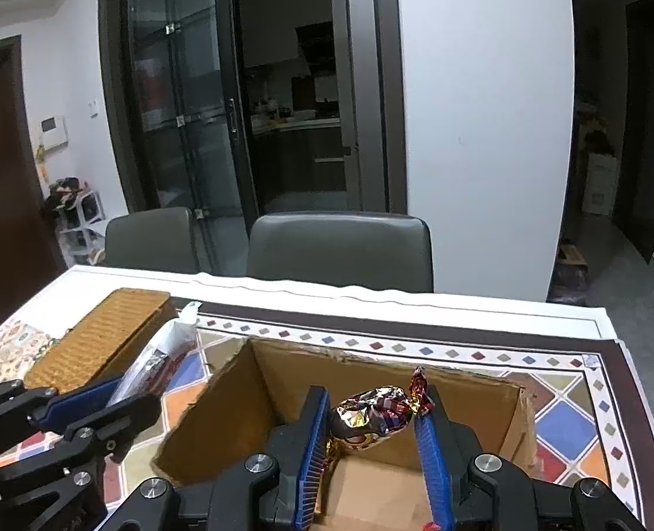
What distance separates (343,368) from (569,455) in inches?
10.59

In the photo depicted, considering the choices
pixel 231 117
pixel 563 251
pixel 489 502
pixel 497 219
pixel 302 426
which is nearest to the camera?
pixel 489 502

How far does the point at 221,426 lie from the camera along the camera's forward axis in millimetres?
261

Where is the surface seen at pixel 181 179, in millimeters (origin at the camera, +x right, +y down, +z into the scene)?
(-783, -469, 1779)

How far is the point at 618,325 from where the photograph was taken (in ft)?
4.50

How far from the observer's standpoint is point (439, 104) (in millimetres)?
1088

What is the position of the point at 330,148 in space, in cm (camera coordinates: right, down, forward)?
(1.4, -111.3, 329.2)

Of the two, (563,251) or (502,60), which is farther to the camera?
(563,251)

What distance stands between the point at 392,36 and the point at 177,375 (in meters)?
1.17

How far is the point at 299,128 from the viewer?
10.825 feet

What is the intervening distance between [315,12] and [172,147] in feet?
7.32

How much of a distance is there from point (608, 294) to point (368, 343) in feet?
6.26

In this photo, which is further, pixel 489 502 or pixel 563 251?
pixel 563 251

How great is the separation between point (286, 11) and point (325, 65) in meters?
0.72

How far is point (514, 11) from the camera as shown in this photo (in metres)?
0.83

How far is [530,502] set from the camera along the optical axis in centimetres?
5.4

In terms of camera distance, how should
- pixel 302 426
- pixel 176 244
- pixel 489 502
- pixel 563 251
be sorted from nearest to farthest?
1. pixel 489 502
2. pixel 302 426
3. pixel 176 244
4. pixel 563 251

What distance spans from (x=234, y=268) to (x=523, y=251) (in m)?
1.45

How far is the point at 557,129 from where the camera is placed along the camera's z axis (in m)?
0.97

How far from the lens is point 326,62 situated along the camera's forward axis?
3214 millimetres

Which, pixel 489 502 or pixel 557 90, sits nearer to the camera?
pixel 489 502

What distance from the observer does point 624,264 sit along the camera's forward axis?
1868 millimetres

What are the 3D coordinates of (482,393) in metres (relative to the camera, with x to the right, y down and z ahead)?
(0.108, 0.089, 0.225)
